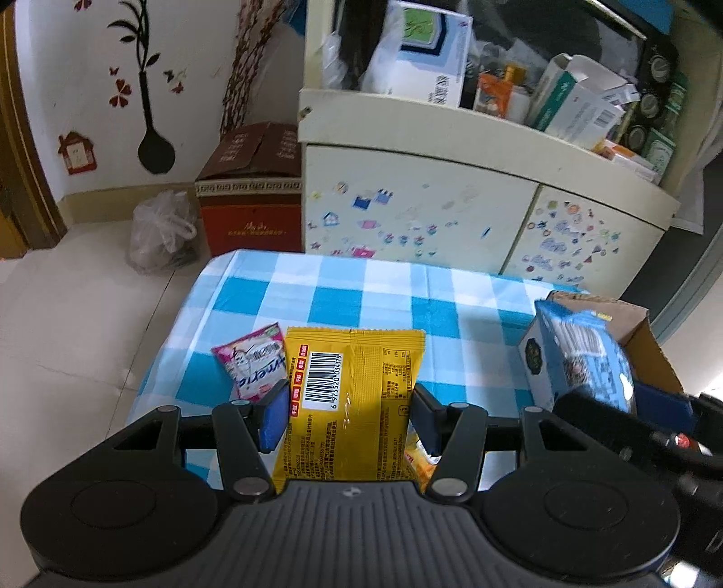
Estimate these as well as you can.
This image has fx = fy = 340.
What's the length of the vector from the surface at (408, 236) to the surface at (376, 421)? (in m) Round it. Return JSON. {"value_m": 0.30}
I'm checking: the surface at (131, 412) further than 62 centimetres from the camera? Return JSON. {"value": false}
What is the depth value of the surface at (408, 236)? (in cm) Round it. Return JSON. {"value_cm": 40}
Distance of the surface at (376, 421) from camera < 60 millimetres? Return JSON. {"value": false}
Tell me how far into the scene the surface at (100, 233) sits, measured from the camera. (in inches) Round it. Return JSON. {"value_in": 34}
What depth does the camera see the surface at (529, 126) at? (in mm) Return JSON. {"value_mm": 306}
